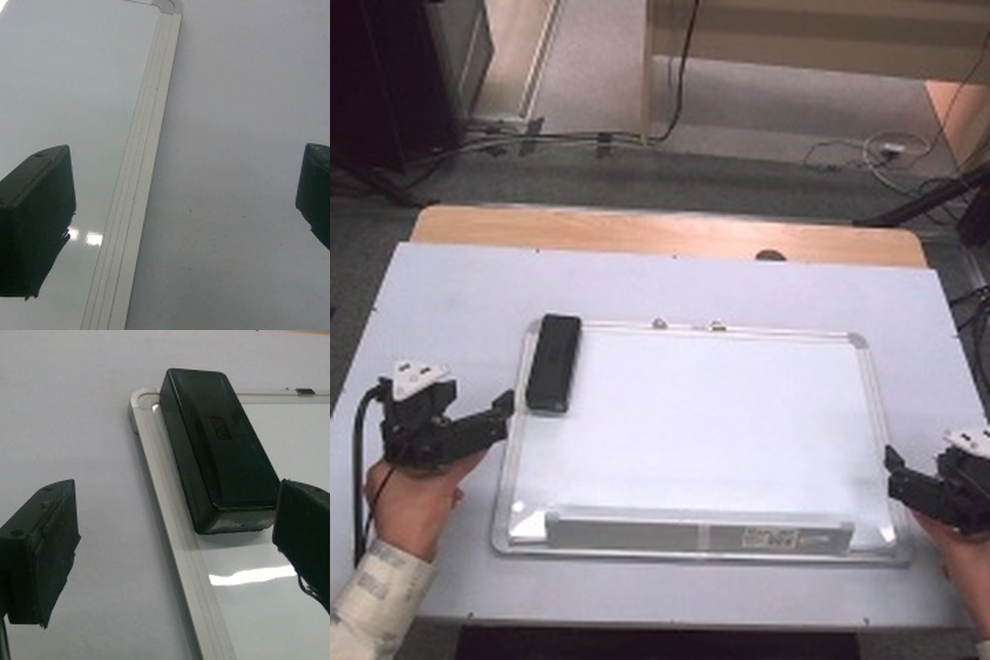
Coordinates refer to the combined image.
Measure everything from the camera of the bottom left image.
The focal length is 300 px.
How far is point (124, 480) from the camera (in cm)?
20.2
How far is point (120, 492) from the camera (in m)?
0.195
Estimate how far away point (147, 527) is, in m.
0.184
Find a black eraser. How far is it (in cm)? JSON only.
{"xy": [217, 461], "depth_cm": 17.4}
